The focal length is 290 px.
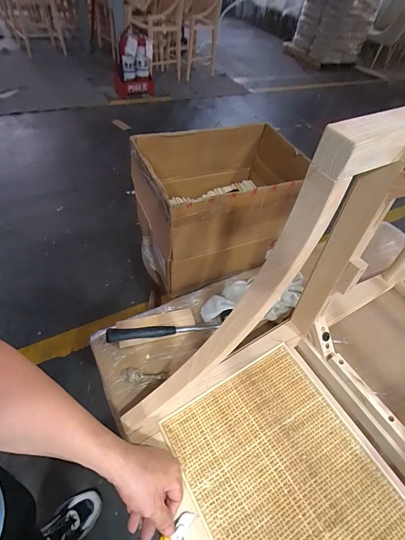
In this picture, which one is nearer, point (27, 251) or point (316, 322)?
point (316, 322)

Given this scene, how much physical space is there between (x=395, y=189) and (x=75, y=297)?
5.341 feet

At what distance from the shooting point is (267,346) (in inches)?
22.54

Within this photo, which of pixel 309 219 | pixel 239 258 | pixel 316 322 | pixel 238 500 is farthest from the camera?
pixel 239 258

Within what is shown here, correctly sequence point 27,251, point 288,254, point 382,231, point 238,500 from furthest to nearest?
1. point 27,251
2. point 382,231
3. point 238,500
4. point 288,254

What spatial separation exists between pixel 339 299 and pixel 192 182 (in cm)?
53.7

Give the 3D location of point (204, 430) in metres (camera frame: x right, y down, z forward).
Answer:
(0.004, 0.274, 0.498)

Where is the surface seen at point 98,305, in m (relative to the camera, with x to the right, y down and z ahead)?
(-0.593, 0.199, 1.655)

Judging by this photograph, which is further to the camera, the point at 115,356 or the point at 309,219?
the point at 115,356

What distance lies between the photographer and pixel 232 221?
0.65 m

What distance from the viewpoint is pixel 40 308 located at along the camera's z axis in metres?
1.59

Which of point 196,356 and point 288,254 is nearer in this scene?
point 288,254

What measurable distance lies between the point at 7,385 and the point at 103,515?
3.325 feet

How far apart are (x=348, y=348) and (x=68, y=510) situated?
1.03 meters

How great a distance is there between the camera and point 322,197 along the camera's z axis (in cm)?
31.5

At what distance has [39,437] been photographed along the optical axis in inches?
13.22

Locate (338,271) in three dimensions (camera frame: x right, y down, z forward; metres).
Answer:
(0.213, 0.002, 0.456)

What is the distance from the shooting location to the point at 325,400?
1.689ft

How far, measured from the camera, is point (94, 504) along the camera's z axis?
997 millimetres

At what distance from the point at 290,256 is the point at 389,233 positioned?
0.78 meters

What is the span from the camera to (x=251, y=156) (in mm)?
877

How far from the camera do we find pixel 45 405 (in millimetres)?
346

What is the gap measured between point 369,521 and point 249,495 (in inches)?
6.83
